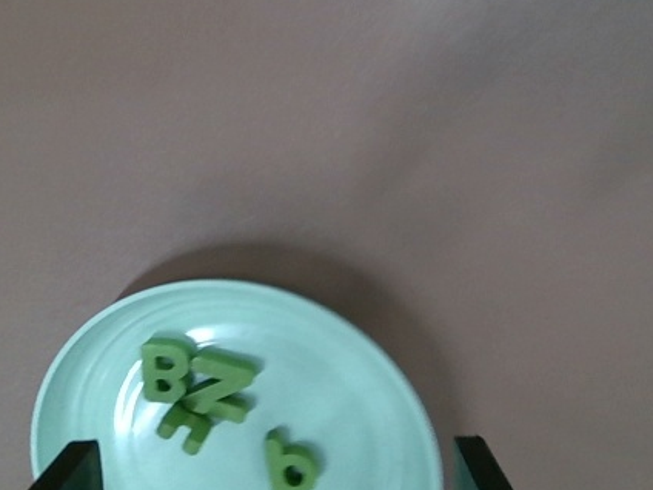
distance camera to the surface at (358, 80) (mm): 257
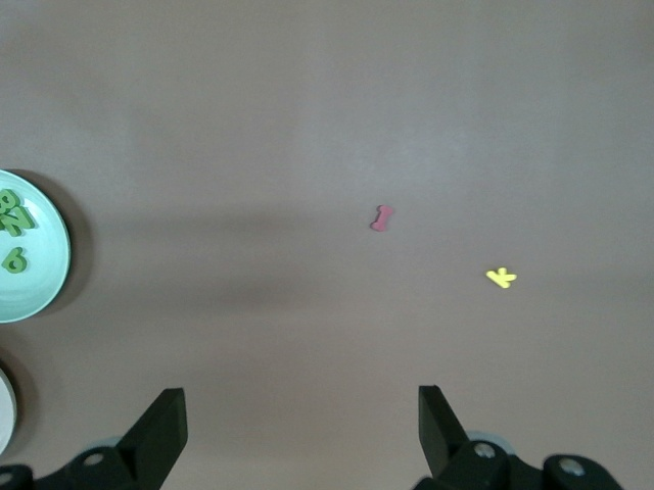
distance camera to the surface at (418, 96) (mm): 488
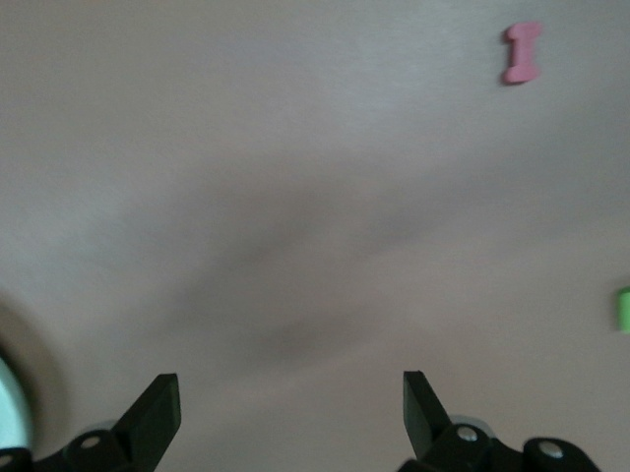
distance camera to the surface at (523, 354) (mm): 280
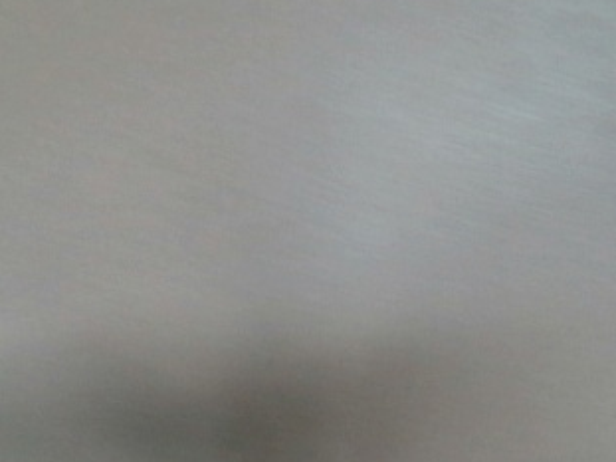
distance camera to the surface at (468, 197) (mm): 167
